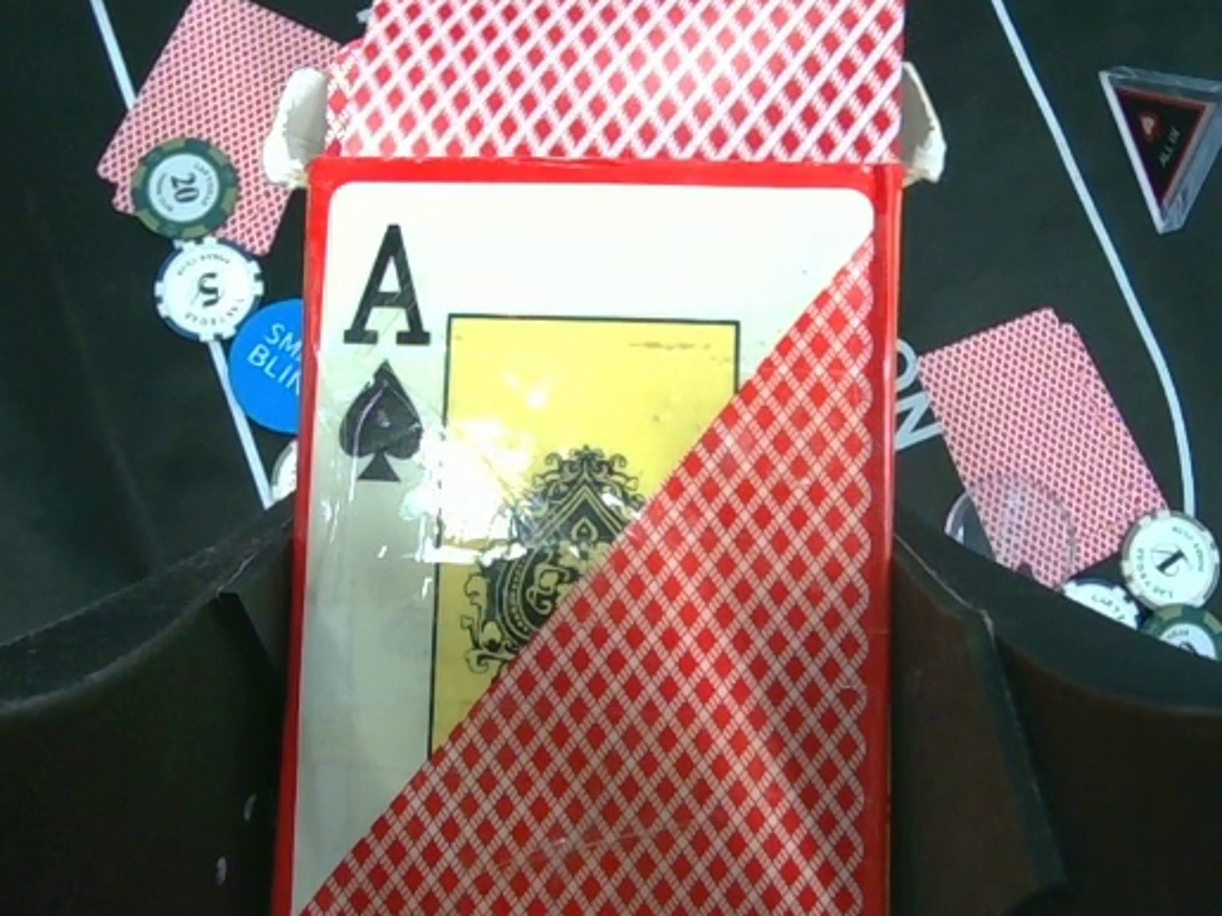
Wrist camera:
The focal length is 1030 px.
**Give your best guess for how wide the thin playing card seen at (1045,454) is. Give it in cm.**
6.9 cm

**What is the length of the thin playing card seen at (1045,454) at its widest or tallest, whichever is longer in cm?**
9.9 cm

